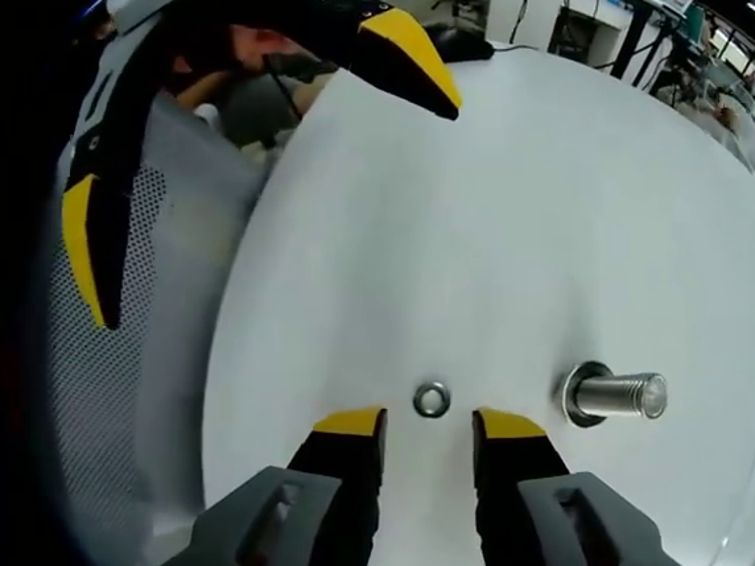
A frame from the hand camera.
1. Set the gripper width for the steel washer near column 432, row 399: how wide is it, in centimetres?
1.8 cm
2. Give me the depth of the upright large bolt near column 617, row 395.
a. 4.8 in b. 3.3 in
b. 3.3 in
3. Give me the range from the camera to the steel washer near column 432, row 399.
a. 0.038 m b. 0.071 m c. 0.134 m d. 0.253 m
c. 0.134 m
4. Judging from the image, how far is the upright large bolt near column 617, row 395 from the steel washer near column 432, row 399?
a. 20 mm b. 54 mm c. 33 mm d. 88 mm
d. 88 mm
